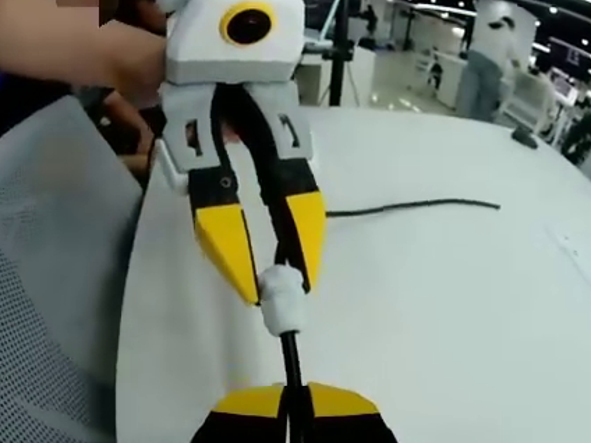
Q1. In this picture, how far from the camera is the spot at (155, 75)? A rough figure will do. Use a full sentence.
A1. The distance from the camera to the spot at (155, 75) is 18 cm.

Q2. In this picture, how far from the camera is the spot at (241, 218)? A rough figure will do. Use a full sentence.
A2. The distance from the camera to the spot at (241, 218) is 13 cm.

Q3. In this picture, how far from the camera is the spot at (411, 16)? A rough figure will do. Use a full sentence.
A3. The distance from the camera to the spot at (411, 16) is 432 cm.

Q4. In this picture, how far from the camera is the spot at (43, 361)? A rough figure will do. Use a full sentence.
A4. The distance from the camera to the spot at (43, 361) is 13 cm.

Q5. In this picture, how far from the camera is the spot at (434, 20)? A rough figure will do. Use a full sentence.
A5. The distance from the camera to the spot at (434, 20) is 415 cm.

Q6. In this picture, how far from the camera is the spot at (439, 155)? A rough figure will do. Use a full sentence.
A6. The distance from the camera to the spot at (439, 155) is 49 cm.

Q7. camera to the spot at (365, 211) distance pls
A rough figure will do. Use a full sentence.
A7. Along the camera's viewing axis, the spot at (365, 211) is 34 cm out.

